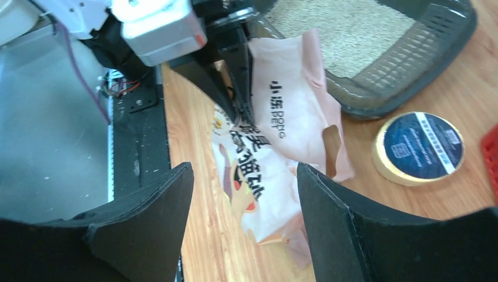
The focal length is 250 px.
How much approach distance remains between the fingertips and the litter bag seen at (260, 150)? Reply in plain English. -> The axial distance from the jaws to the litter bag seen at (260, 150) is 0.070 metres.
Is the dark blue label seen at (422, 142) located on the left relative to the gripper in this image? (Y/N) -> N
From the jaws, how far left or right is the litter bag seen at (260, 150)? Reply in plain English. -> The TCP must translate sideways to align with the litter bag seen at (260, 150), by 0.020 metres to the right.
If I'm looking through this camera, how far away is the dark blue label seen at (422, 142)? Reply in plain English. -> The distance from the camera to the dark blue label seen at (422, 142) is 0.340 metres.
